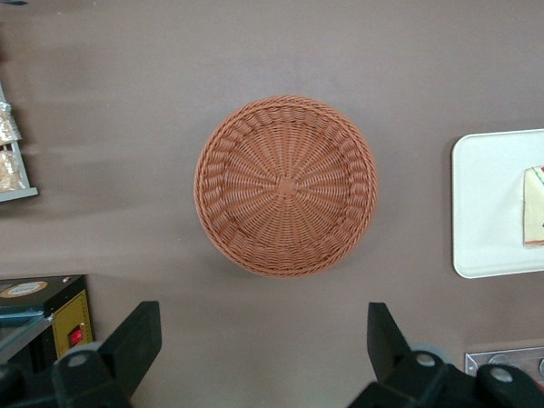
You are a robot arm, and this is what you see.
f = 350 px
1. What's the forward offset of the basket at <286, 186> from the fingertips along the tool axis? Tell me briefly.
About 44.4 centimetres.
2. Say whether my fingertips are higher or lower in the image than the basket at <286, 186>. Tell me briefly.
In the image, the fingertips appear lower than the basket at <286, 186>.
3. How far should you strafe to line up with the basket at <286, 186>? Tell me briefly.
Should be 0.3 centimetres to the right.
